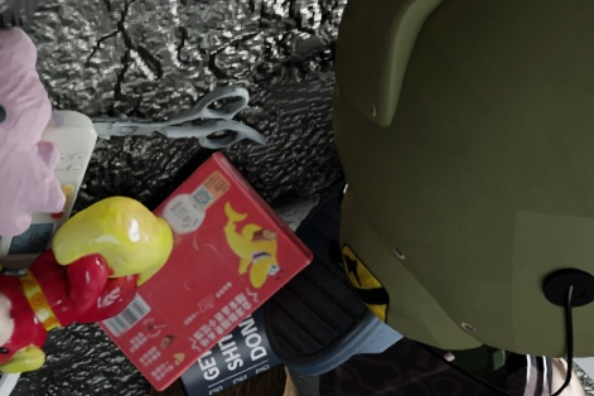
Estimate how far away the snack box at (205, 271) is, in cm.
72.8
